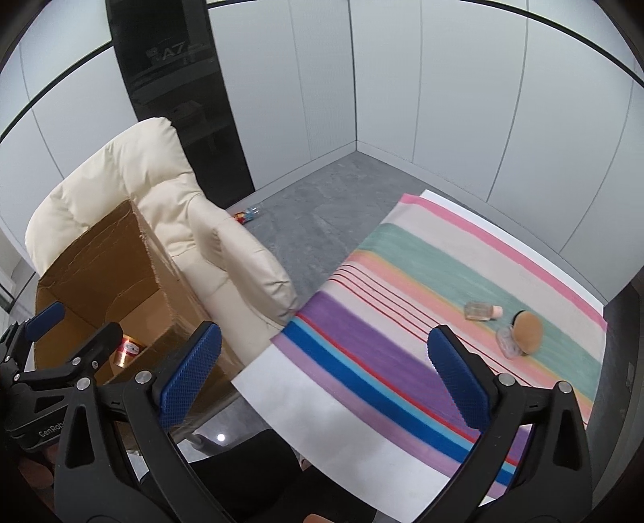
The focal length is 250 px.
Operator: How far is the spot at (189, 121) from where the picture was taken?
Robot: Somewhere near 30.1 in.
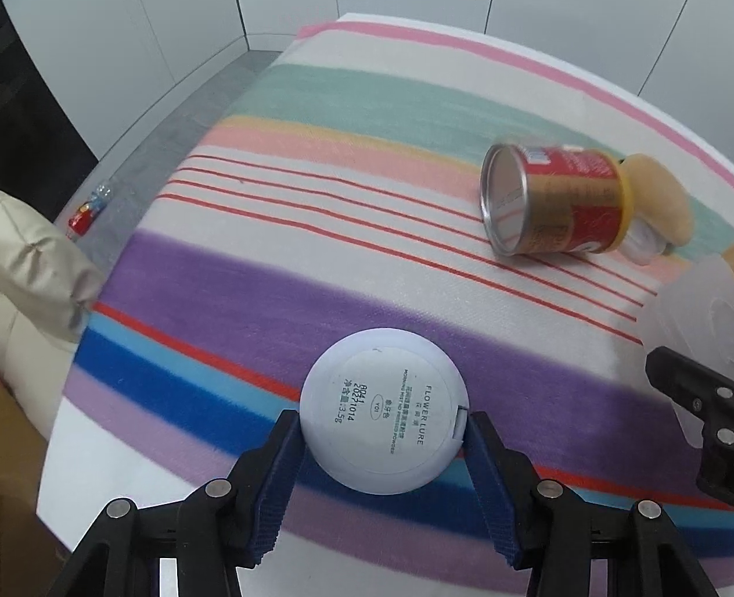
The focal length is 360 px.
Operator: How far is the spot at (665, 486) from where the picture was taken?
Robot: Somewhere near 3.8 in.
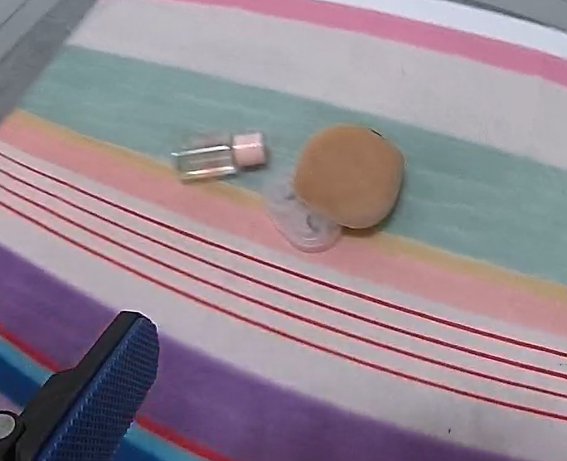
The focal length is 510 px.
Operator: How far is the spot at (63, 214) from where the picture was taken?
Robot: Somewhere near 13.4 in.
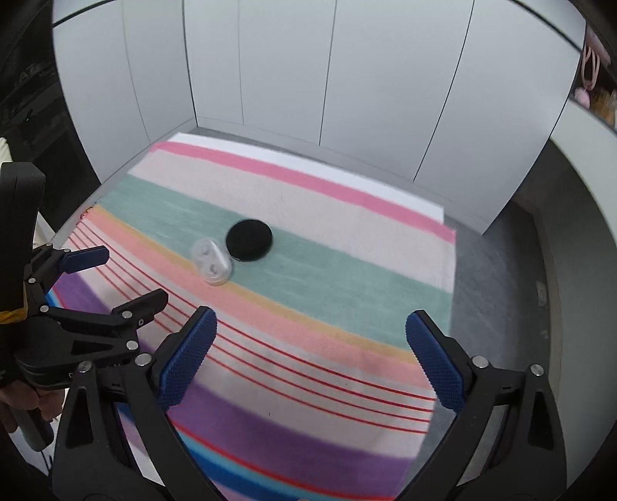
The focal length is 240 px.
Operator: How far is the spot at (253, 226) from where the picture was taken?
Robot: Somewhere near 10.5 in.
